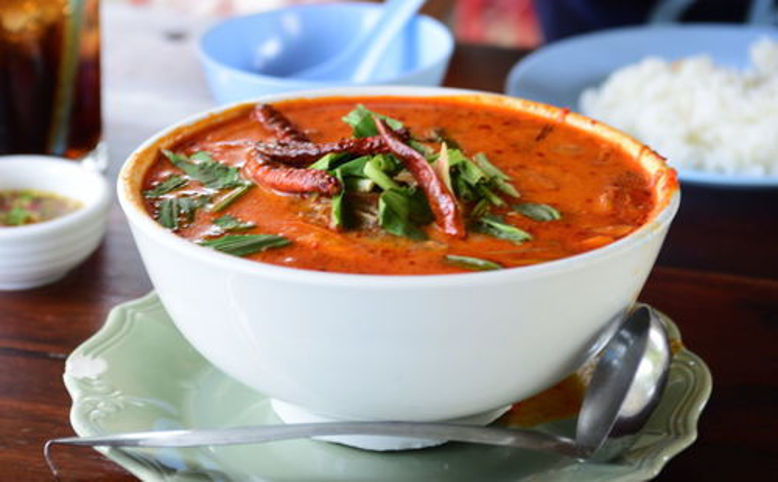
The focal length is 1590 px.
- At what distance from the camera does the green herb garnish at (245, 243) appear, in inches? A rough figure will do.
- 20 inches
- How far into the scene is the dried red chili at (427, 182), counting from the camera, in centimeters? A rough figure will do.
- 54 centimeters
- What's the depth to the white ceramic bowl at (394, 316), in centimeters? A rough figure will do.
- 49 centimeters
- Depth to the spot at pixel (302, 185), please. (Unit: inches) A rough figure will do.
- 22 inches
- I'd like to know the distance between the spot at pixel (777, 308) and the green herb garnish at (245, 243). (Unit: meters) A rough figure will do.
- 0.26 meters
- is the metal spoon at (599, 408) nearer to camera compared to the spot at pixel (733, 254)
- Yes
